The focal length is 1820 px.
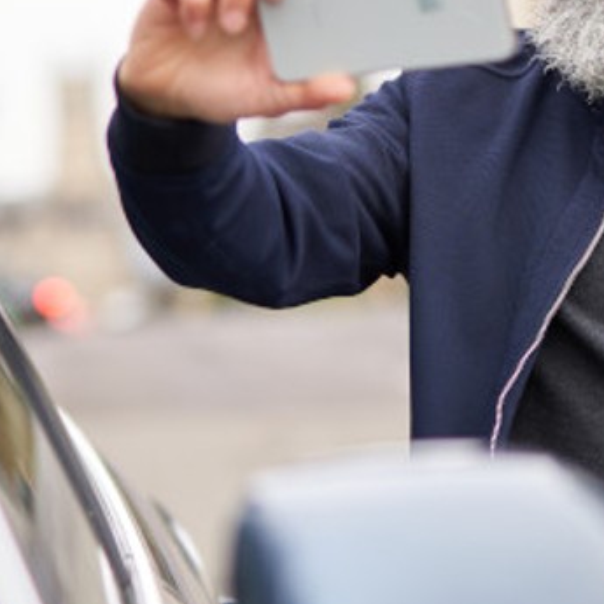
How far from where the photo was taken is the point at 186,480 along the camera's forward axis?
10686 mm

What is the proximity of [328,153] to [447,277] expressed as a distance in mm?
182

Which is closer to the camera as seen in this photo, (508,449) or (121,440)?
(508,449)

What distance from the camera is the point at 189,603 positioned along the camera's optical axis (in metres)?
1.72

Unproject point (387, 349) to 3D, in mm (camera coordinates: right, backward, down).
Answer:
(1153, -24428, 632)

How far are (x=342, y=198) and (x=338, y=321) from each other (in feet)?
118

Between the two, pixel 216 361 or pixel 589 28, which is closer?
pixel 589 28

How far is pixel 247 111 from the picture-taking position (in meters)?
1.43

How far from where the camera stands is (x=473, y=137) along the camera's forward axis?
75.5 inches

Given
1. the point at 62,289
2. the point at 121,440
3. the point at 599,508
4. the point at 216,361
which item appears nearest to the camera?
the point at 599,508

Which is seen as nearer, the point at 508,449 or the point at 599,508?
the point at 599,508

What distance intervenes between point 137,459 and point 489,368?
1017 centimetres

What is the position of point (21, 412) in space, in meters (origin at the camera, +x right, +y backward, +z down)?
(-0.23, -1.52, 0.09)

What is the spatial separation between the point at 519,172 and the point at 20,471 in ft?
2.65

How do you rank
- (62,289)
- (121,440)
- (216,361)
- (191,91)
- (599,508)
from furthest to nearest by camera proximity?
(216,361) > (121,440) > (62,289) > (191,91) > (599,508)

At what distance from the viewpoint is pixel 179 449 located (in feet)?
41.3

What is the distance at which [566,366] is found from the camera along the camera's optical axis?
6.01 feet

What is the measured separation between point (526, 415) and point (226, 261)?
36cm

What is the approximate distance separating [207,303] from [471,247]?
245 ft

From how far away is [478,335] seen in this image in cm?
186

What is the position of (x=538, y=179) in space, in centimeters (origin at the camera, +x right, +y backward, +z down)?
(25, -188, -13)

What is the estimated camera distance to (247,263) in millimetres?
1739

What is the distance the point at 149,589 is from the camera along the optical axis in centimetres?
156
